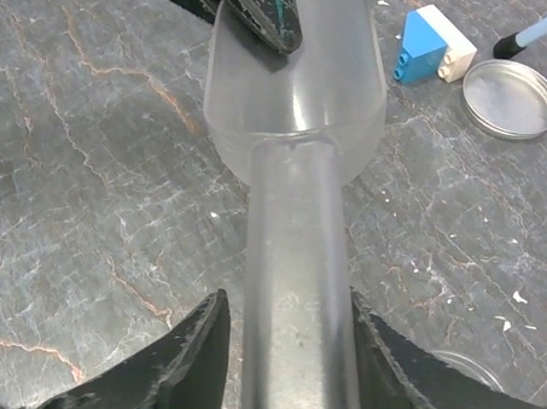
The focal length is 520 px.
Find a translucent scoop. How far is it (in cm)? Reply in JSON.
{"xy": [294, 109], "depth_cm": 18.7}
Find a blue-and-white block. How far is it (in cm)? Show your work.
Position in the image: (436, 51)
Edge pixels: (401, 40), (473, 56)
Apparent size = sqrt((473 - 401)^2 + (56 - 40)^2) = 74 px
Actual size: about 6.3 cm
Distance from the camera = focal length * actual size / apparent size = 520 * 6.3 / 74 = 44.3 cm
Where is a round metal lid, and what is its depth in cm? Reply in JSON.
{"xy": [511, 97], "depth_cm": 45.8}
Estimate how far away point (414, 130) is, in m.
0.43
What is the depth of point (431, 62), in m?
0.45
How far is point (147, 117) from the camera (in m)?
0.42
